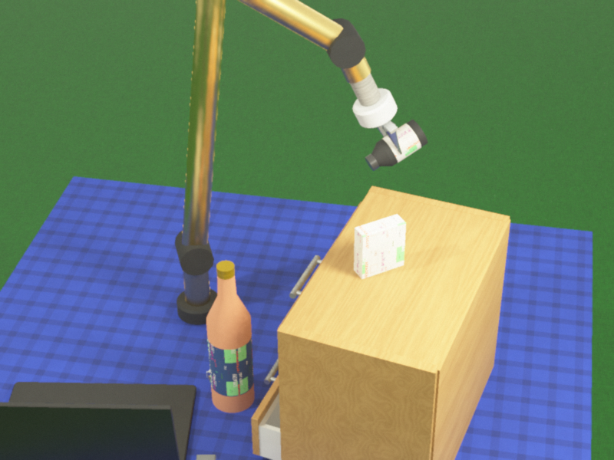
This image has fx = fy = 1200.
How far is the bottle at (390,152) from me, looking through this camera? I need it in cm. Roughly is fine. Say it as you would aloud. two hundred twenty centimetres
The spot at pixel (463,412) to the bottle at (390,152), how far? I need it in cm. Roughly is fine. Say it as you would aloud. fifty centimetres
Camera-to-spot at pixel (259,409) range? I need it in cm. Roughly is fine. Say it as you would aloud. one hundred ninety-eight centimetres
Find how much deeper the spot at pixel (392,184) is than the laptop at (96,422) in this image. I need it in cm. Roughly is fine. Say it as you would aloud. two hundred three centimetres
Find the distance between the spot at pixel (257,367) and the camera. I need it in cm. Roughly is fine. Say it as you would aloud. two hundred twenty-one centimetres
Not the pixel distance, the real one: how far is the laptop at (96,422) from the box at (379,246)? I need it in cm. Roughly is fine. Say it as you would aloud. fifty-two centimetres
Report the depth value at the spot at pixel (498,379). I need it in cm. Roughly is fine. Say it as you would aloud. two hundred eighteen centimetres
